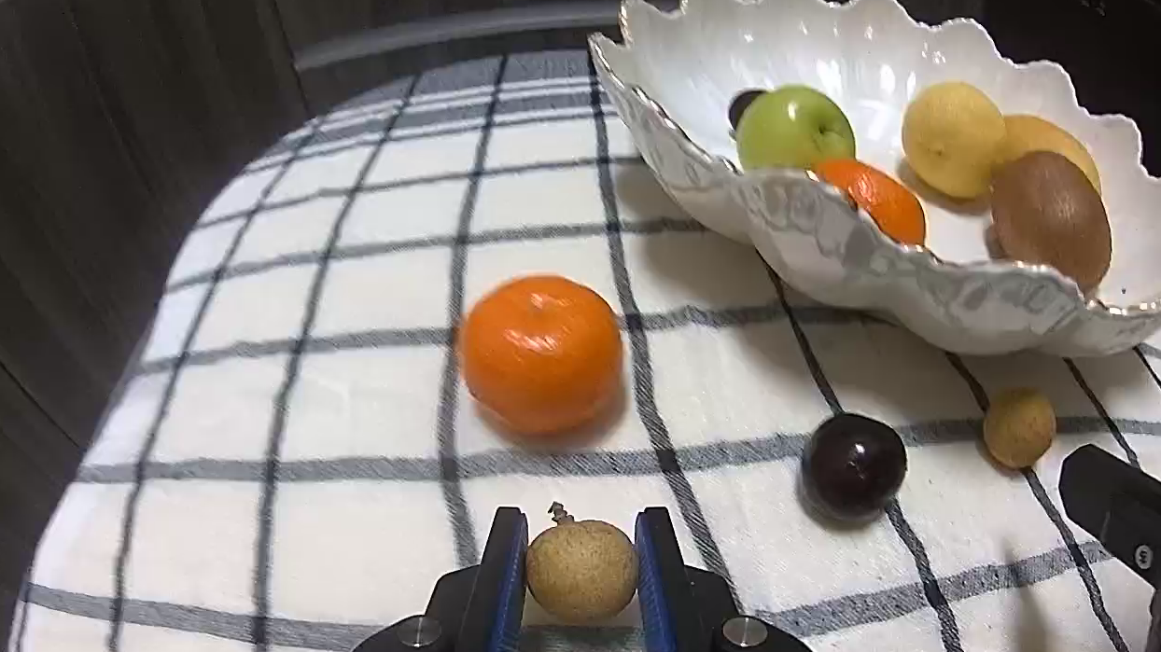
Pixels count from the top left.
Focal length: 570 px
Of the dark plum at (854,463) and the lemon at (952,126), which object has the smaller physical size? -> The dark plum.
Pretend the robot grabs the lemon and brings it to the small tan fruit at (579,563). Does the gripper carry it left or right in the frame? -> Left.
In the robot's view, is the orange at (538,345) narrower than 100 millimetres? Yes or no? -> Yes.
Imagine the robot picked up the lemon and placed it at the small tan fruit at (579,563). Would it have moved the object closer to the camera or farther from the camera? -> Closer.
